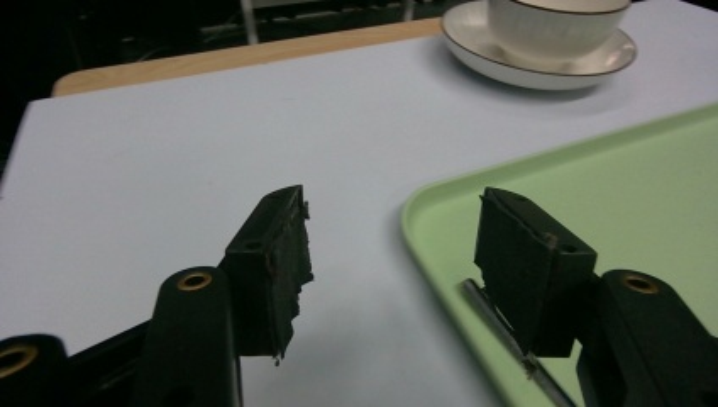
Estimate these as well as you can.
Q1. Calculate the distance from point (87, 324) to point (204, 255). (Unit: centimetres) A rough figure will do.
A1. around 6 cm

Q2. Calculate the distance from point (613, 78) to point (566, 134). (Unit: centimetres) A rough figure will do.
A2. around 13 cm

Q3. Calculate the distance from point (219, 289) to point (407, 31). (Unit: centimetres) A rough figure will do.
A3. around 49 cm

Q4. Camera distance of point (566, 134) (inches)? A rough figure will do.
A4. around 12 in

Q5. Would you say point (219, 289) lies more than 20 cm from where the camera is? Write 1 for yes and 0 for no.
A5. 0

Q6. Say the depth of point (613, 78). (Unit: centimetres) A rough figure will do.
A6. around 36 cm

